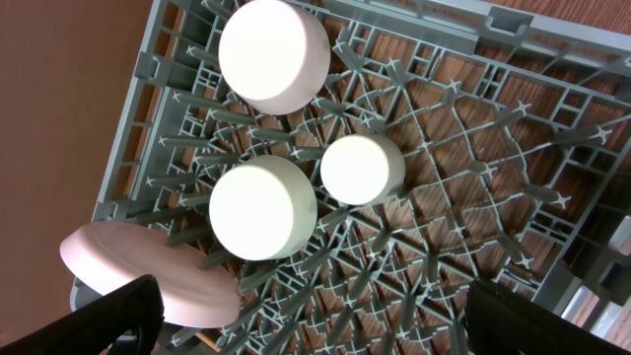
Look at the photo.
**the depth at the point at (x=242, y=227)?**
Maybe 328 millimeters.

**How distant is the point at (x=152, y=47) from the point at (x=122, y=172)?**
Around 158 millimeters, point to point.

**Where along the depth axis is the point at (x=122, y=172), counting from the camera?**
403 millimeters or so.

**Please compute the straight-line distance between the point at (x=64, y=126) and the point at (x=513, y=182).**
About 525 millimeters apart.

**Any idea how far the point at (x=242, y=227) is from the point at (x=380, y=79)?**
Best guess: 219 millimeters.

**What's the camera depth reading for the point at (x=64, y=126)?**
Somewhere near 401 millimeters.

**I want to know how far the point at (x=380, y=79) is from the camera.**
Roughly 355 millimeters.

